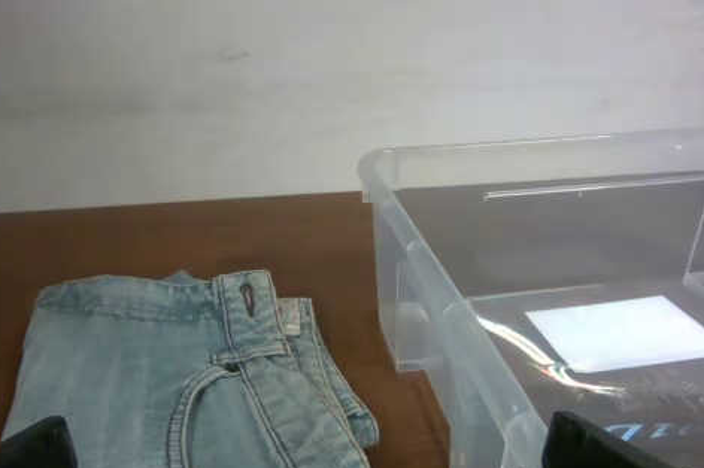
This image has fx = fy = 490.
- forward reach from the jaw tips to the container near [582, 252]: 11.6 inches
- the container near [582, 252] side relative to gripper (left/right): right
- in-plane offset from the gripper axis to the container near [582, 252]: 8.8 inches to the right, then 3.6 inches down
